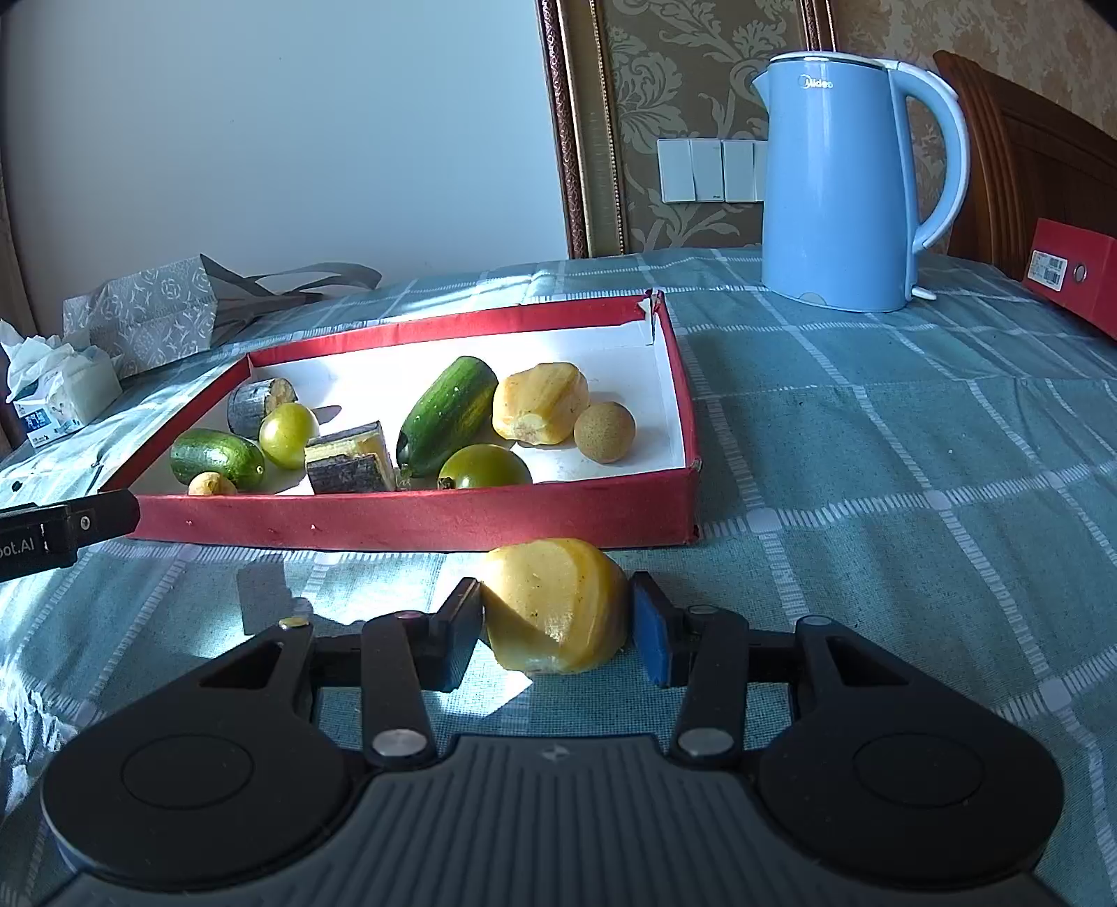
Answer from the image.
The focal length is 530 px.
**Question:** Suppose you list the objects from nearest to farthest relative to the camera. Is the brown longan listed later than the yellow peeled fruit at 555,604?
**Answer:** Yes

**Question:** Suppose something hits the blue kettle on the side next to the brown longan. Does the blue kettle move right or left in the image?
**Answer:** Right

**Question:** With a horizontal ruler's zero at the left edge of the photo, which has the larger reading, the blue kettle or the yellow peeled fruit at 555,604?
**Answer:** The blue kettle

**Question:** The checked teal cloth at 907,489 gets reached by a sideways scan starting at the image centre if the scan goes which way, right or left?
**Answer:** Right

